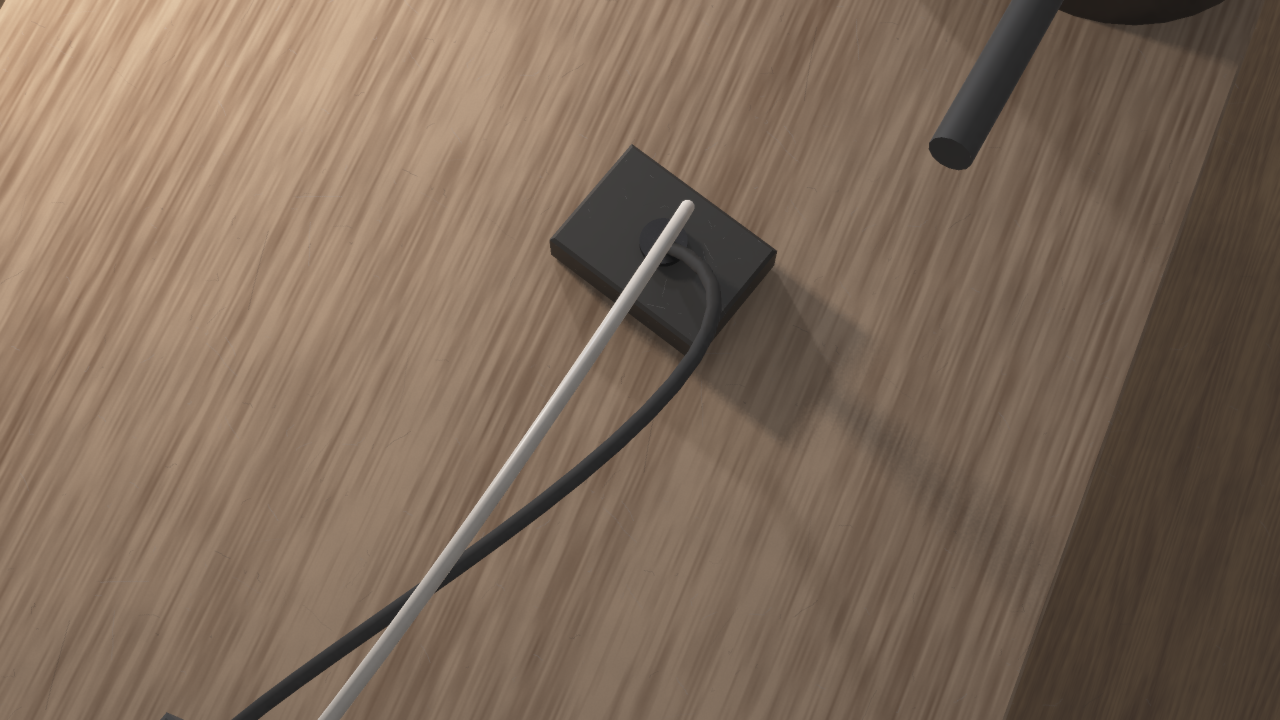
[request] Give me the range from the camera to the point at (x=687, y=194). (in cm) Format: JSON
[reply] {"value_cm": 97.2}
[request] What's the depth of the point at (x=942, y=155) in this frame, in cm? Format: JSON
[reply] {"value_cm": 86.7}
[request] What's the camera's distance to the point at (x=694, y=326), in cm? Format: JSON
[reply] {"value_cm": 95.2}
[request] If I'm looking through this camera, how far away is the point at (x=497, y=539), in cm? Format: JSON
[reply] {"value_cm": 76.7}
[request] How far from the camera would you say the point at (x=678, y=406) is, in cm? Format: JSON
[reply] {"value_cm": 96.7}
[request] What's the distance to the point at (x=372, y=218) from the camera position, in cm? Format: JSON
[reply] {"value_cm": 99.6}
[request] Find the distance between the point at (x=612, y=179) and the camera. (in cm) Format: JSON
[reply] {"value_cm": 97.4}
